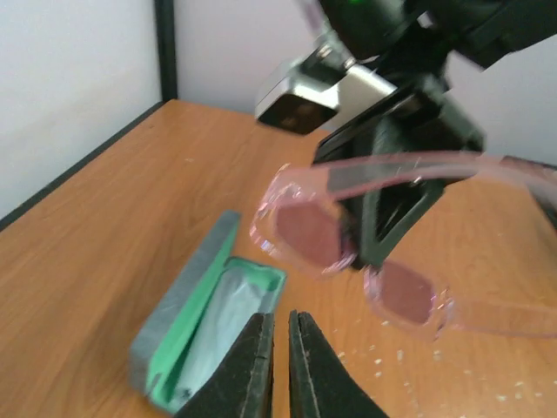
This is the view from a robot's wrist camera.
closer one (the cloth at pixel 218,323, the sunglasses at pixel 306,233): sunglasses
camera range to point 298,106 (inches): 8
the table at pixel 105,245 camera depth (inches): 15
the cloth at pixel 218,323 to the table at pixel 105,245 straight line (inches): 7
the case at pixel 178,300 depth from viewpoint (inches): 10
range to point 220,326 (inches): 12
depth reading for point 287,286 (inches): 14
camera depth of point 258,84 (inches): 28
